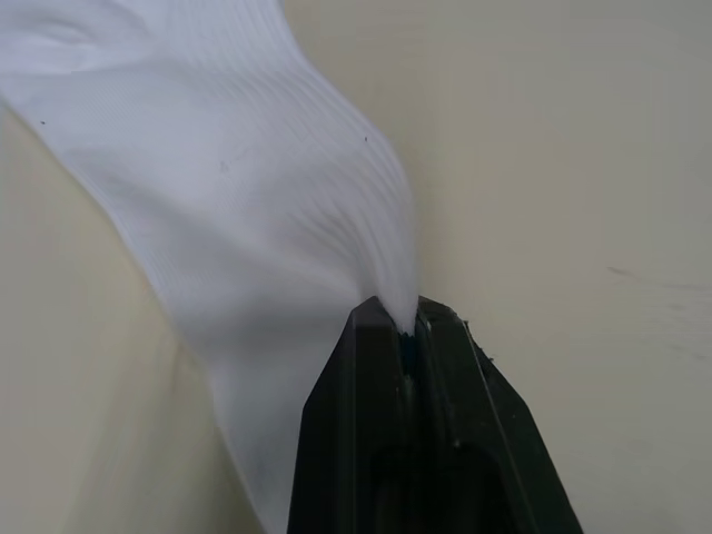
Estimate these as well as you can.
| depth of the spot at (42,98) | 144 millimetres. |
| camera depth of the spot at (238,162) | 113 millimetres. |
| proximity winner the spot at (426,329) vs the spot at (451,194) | The spot at (426,329). |
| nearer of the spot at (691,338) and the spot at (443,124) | The spot at (691,338). |
